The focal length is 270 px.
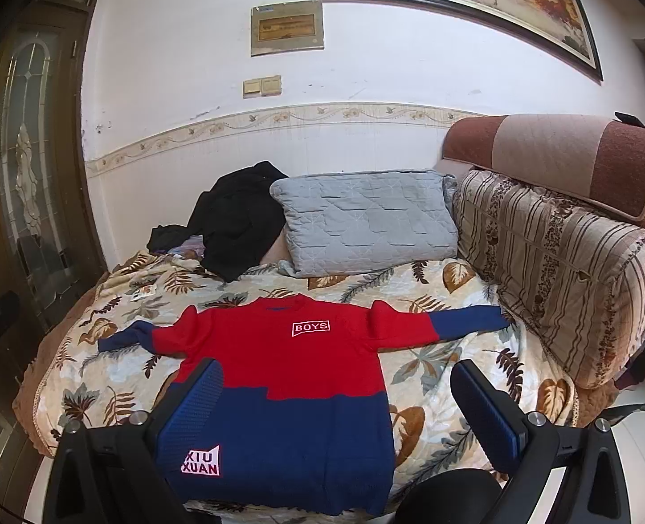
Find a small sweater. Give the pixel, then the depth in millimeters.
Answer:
(285, 365), 489 millimeters

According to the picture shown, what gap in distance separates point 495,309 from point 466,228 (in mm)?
334

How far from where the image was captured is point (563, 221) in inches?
16.17

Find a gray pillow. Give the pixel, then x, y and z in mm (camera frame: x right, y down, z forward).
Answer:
(366, 223), at (135, -121, 835)

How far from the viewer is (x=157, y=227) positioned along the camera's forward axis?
46.66 inches

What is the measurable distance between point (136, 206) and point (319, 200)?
102.8cm

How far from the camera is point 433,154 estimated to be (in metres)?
1.120

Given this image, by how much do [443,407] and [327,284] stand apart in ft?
1.611

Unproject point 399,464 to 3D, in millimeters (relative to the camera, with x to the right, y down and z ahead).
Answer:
(109, 291, 305)

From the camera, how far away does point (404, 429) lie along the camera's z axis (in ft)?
1.127

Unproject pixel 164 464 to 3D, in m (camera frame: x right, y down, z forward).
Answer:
(-0.050, 0.060, 0.056)

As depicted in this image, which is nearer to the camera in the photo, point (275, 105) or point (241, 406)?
point (241, 406)

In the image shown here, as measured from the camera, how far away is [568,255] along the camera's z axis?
0.392 meters

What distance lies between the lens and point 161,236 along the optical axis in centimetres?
112.4

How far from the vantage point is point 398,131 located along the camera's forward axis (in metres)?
1.084

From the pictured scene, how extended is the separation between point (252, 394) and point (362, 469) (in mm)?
226

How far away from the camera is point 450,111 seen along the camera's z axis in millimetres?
1036

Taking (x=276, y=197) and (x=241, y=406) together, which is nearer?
(x=241, y=406)

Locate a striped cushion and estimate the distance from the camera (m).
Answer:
(553, 276), 0.445 m

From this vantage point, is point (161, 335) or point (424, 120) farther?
point (424, 120)
